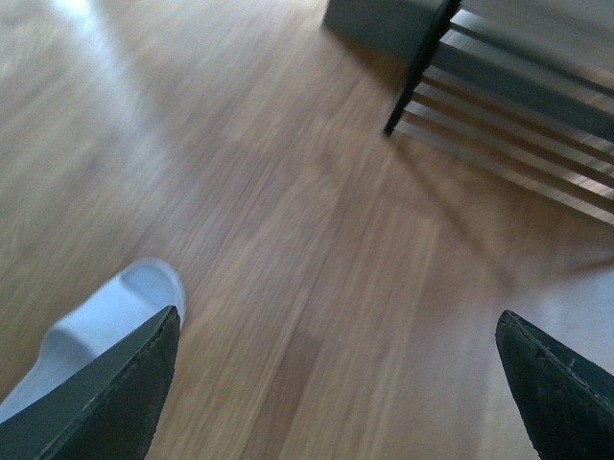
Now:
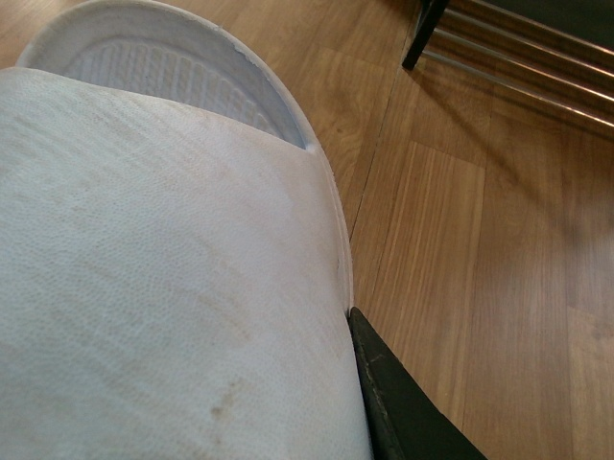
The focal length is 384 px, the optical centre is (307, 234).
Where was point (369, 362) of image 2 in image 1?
on the gripper
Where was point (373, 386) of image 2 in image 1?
on the gripper
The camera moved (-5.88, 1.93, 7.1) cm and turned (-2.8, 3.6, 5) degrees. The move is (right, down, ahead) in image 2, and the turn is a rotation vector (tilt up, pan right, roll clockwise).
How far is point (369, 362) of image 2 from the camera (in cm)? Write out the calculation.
Match in image 1: it moves with the camera, so can't triangulate
Depth by eye ≈ 7.3 cm
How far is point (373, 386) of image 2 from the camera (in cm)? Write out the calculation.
Match in image 1: it moves with the camera, so can't triangulate
Depth by eye ≈ 6.8 cm
